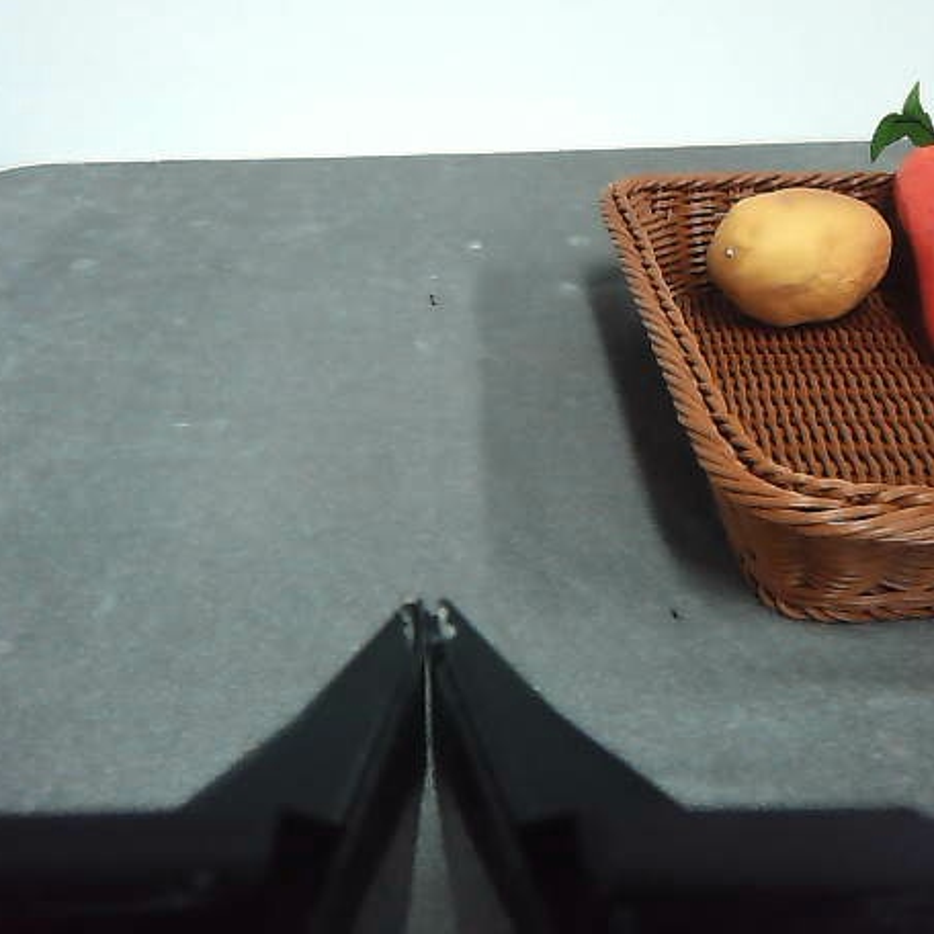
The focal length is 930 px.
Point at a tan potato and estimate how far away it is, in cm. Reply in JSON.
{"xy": [801, 252], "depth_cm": 40.4}
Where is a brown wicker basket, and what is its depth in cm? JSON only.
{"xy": [883, 492], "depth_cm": 24.5}
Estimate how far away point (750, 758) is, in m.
0.255
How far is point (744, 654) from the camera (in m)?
0.286
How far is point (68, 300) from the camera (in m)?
0.514
